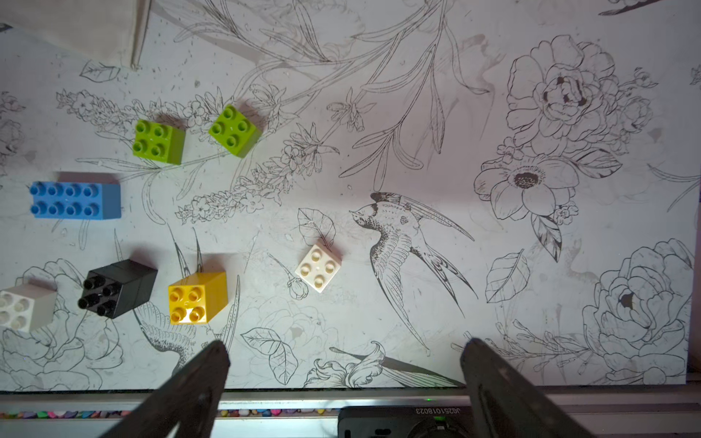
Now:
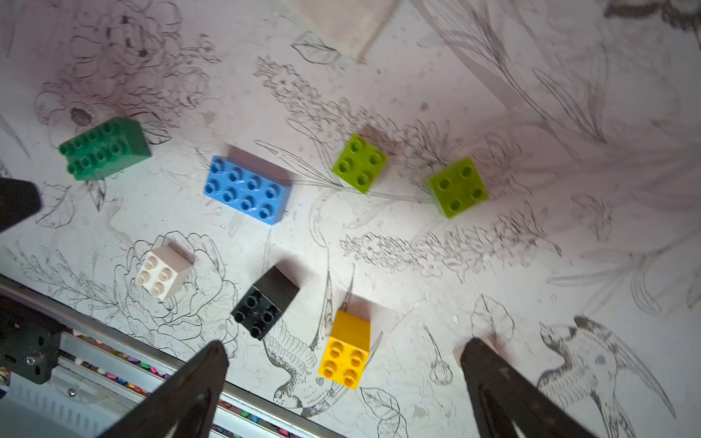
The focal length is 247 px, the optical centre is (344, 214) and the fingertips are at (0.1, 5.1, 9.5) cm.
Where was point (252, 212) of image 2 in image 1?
[79, 214]
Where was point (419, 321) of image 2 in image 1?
[263, 252]
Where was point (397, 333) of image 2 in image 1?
[250, 271]
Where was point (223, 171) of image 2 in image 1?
[44, 190]
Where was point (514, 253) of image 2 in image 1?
[307, 165]
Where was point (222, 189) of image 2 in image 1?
[49, 206]
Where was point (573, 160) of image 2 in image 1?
[315, 81]
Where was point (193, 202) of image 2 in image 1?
[39, 233]
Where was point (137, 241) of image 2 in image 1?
out of view
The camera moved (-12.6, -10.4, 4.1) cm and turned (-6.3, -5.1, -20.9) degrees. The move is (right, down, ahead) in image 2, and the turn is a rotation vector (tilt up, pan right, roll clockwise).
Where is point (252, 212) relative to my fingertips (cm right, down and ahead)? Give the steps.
Match in image 1: (79, 214)
Lens distortion: small
Without the rotation = (79, 214) rotated by (6.3, 5.1, 20.9) degrees = (137, 103)
Parallax in x = 137 − 252 = -115 px
Pixels from centre = 137 − 344 = -207 px
Depth = (focal length × move right − pixels from centre × move ahead) ÷ parallax = (247 × (-12.6) − (-207) × 4.1) ÷ (-115) = (-3112.2 − (-848.7)) ÷ (-115) = -2263.5 ÷ (-115) = 19.7 cm
Right of the camera = (x − centre x) × depth ÷ focal length = (252 − 344) × 19.7 ÷ 247 = -7.3 cm
Down from the camera = (y − centre y) × depth ÷ focal length = (212 − 214) × 19.7 ÷ 247 = -0.2 cm
From the fingertips = (right, down, depth) − fingertips = (-7.3, -0.2, 19.7) − (0.1, 5.1, 9.5) = (-7.4, -5.3, 10.2) cm
Between the fingers? no
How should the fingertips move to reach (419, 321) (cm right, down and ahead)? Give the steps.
Match in image 1: (263, 252)
Lens distortion: small
Without the rotation = (263, 252) rotated by (6.3, 5.1, 20.9) degrees = (284, 198)
Parallax in x = 284 − 419 = -135 px
Pixels from centre = 284 − 344 = -60 px
Depth = (focal length × move right − pixels from centre × move ahead) ÷ parallax = (247 × (-12.6) − (-60) × 4.1) ÷ (-135) = (-3112.2 − (-246)) ÷ (-135) = -2866.2 ÷ (-135) = 21.2 cm
Right of the camera ≈ 6.5 cm
Down from the camera ≈ 8.6 cm
From the fingertips = (right, down, depth) − fingertips = (6.5, 8.6, 21.2) − (0.1, 5.1, 9.5) = (6.4, 3.5, 11.7) cm
Between the fingers? no
